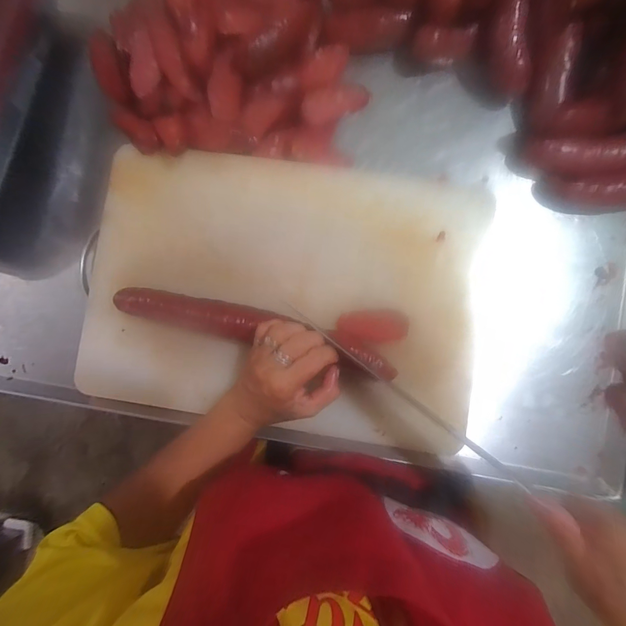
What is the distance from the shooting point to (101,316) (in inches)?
15.69

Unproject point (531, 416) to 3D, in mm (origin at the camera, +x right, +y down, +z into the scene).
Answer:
(266, 126, 421)

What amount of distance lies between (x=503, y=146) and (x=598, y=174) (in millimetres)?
99

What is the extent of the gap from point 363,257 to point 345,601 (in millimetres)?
303

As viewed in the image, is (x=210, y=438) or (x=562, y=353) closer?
(x=210, y=438)

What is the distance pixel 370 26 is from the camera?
0.386 m

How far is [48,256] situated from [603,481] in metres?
0.725

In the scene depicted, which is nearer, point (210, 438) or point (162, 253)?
point (210, 438)

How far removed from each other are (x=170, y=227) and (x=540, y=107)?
17.01 inches

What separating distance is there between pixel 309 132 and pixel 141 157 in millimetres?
195

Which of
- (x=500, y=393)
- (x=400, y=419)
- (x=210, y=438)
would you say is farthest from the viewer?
(x=500, y=393)

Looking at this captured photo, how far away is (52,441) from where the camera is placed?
1277 millimetres

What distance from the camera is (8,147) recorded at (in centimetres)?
40.0

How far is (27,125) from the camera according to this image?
1.343 ft

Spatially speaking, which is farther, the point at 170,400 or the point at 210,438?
the point at 170,400

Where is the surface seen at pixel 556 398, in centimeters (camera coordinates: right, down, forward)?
(28.9, 10.2, 41.1)

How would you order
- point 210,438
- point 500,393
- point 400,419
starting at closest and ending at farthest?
point 210,438, point 400,419, point 500,393

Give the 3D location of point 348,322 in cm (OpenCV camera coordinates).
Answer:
(3.8, 1.0, 37.6)

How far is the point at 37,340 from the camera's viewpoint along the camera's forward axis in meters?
0.440

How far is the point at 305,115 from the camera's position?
15.67 inches

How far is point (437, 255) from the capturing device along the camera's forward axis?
38.2 cm

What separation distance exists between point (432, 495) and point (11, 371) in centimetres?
51.6

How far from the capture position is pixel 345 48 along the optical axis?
396 mm
